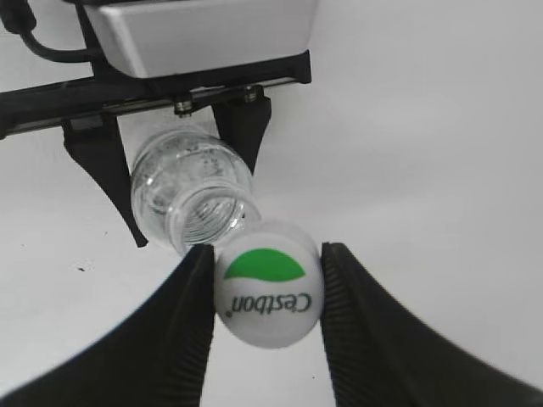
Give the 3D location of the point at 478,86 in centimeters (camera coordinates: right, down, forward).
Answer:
(16.4, -8.1, 33.6)

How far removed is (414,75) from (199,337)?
11.28 inches

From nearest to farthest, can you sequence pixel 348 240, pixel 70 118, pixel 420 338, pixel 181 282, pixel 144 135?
pixel 420 338
pixel 181 282
pixel 70 118
pixel 144 135
pixel 348 240

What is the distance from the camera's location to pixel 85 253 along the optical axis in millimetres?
299

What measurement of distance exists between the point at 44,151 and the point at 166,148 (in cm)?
13.6

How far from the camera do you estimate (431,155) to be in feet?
1.111

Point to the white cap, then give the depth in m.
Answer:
(269,295), 0.103 m

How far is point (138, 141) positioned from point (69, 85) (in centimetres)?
10.1

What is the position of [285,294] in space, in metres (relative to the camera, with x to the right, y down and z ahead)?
(0.003, 0.026, 0.103)

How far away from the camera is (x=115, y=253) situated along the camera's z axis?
0.303 meters

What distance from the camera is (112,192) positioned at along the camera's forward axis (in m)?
0.204

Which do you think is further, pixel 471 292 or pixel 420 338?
pixel 471 292

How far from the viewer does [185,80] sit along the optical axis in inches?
6.91

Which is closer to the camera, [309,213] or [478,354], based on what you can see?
[309,213]

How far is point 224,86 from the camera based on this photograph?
203mm

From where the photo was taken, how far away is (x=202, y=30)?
124 mm

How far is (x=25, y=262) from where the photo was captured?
0.292 m

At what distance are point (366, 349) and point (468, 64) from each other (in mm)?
318
